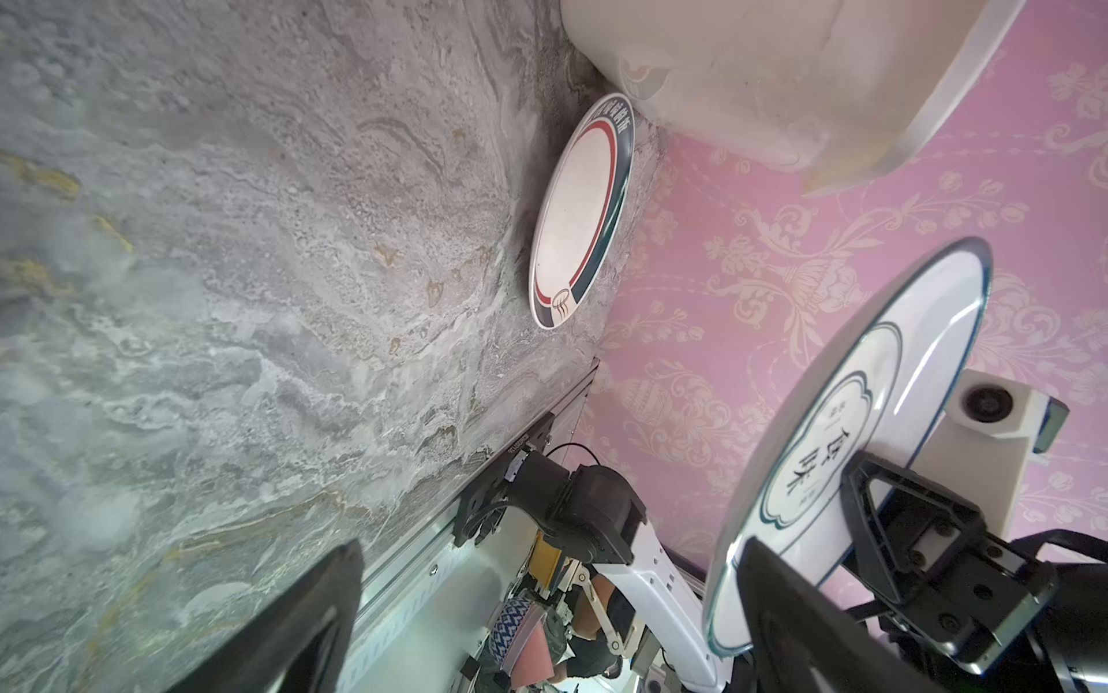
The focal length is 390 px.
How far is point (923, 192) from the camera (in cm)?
50.6
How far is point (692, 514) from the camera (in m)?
0.724
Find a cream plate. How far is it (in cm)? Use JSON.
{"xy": [867, 398], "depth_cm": 17.0}
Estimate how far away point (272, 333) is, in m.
0.139
